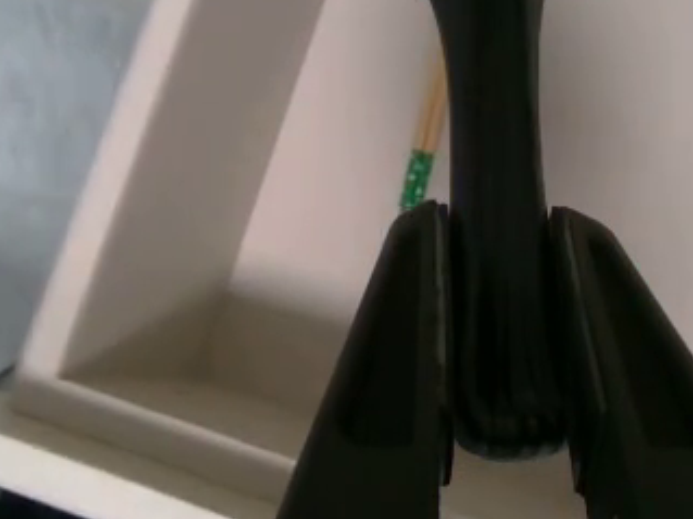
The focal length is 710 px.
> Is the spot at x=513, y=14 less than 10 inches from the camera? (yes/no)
Yes.
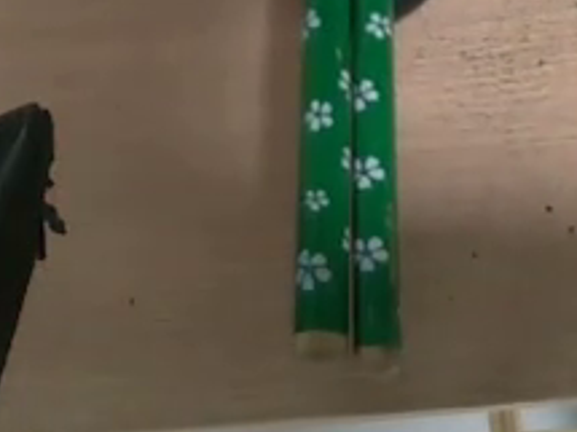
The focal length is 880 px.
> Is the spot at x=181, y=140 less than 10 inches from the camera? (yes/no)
Yes.
